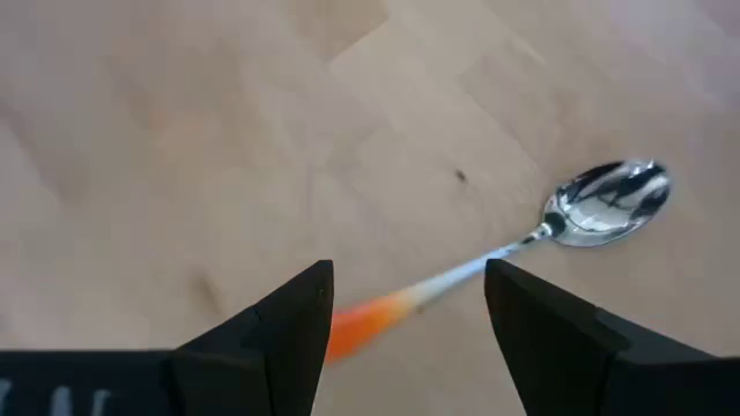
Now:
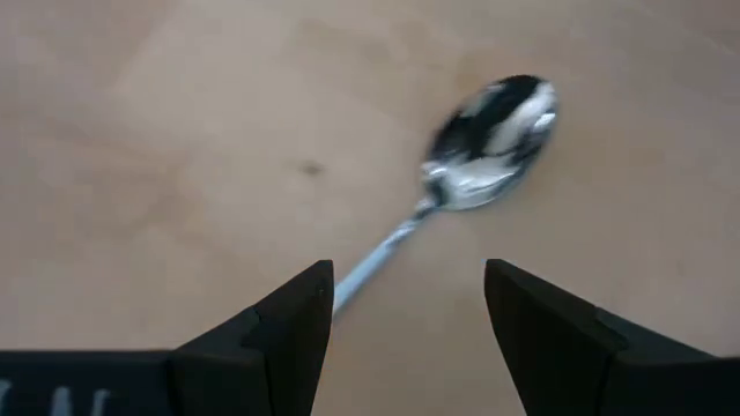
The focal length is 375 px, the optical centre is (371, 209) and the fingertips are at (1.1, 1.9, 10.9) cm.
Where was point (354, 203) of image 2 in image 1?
[484, 215]
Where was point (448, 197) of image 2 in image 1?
[564, 231]
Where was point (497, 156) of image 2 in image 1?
[621, 208]
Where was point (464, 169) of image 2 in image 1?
[587, 211]
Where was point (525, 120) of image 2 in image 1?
[649, 188]
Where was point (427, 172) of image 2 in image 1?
[557, 205]
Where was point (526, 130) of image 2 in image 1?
[649, 195]
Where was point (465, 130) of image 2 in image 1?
[598, 181]
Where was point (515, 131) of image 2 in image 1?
[640, 193]
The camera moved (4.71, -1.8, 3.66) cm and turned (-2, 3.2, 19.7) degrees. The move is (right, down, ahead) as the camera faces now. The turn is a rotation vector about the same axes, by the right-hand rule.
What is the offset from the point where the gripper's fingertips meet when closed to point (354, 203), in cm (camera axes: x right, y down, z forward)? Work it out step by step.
Same point in image 1: (484, 215)
Lens distortion: small
With the camera's turn undone = (484, 215) rotated by (2, -3.2, -19.7) degrees = (455, 168)
Disparity in x = 455 - 354 = 101 px
Pixels from centre = 455 - 371 = 84 px
Depth = (focal length · move right - pixels from centre · move ahead) / disparity = (375 · 4.71 - 84 · 3.66) / 101 = (1766.25 - 307.44) / 101 = 1458.81 / 101 = 14.4 cm
Right of the camera = (x - centre x) · depth / focal length = (354 - 371) · 14.4 / 375 = -0.7 cm
Down from the camera = (y - centre y) · depth / focal length = (203 - 209) · 14.4 / 375 = -0.2 cm
Offset = (right, down, depth) - fingertips = (-0.7, -0.2, 14.4) - (1.1, 1.9, 10.9) = (-1.8, -2.1, 3.5) cm
Between the fingers? no
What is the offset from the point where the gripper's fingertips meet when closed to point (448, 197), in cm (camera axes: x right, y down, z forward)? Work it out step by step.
Same point in image 1: (564, 231)
Lens distortion: small
With the camera's turn undone = (564, 231) rotated by (2, -3.2, -19.7) degrees = (533, 157)
Disparity in x = 533 - 448 = 85 px
Pixels from centre = 533 - 371 = 162 px
Depth = (focal length · move right - pixels from centre · move ahead) / disparity = (375 · 4.71 - 162 · 3.66) / 85 = (1766.25 - 592.92) / 85 = 1173.33 / 85 = 13.8 cm
Right of the camera = (x - centre x) · depth / focal length = (448 - 371) · 13.8 / 375 = 2.8 cm
Down from the camera = (y - centre y) · depth / focal length = (197 - 209) · 13.8 / 375 = -0.4 cm
Offset = (right, down, depth) - fingertips = (2.8, -0.4, 13.8) - (1.1, 1.9, 10.9) = (1.7, -2.3, 2.9) cm
Between the fingers? no
